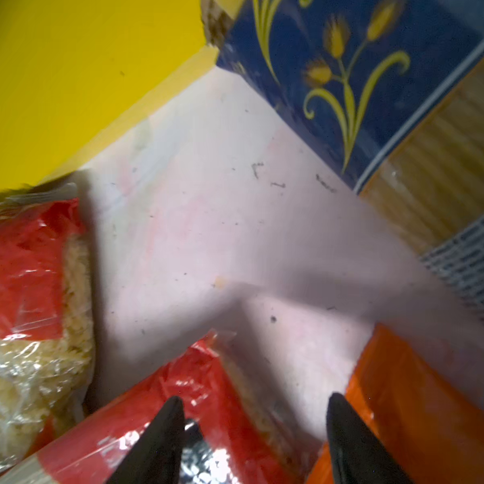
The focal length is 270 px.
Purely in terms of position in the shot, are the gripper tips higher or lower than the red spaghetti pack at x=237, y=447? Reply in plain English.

In the shot, the gripper tips appear higher than the red spaghetti pack at x=237, y=447.

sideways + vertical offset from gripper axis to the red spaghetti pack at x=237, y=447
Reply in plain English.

To center the red spaghetti pack at x=237, y=447 on the tool axis, the gripper moves 0.4 centimetres left and 3.2 centimetres down.

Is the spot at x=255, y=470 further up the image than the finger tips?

No.

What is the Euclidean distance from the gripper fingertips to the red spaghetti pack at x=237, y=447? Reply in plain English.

The red spaghetti pack at x=237, y=447 sits 3.3 centimetres from the gripper's fingertips.

